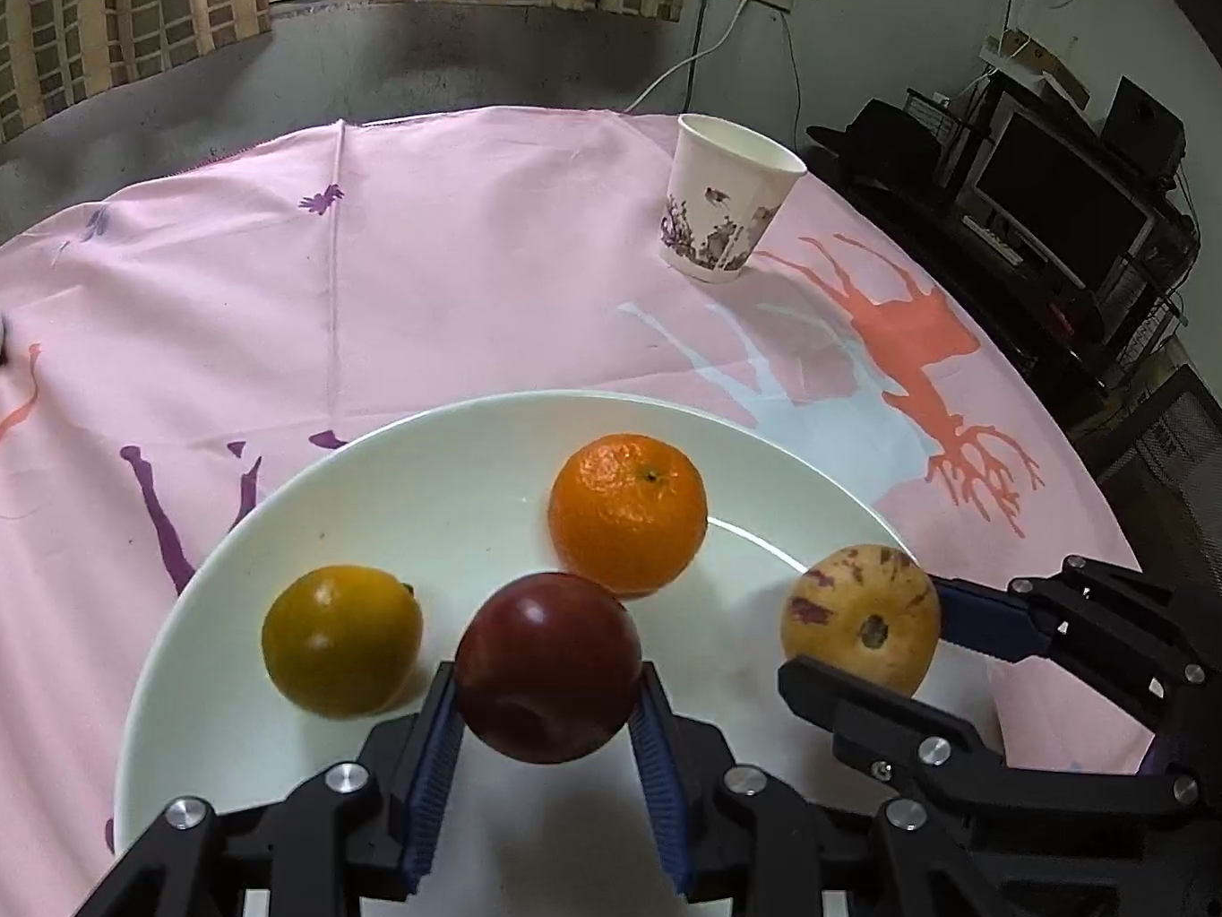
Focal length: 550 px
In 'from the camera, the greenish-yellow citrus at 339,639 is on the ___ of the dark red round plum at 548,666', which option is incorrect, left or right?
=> Right
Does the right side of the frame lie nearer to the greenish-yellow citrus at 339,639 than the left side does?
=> No
